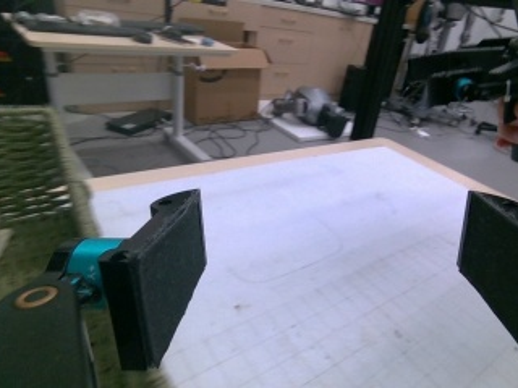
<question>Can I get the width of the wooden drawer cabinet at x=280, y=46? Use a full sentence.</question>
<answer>The estimated width of the wooden drawer cabinet at x=280, y=46 is 24.7 cm.</answer>
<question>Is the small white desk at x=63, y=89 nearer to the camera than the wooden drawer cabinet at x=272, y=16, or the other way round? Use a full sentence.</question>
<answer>Out of the wooden drawer cabinet at x=272, y=16 and the small white desk at x=63, y=89, closest to the camera is the small white desk.</answer>
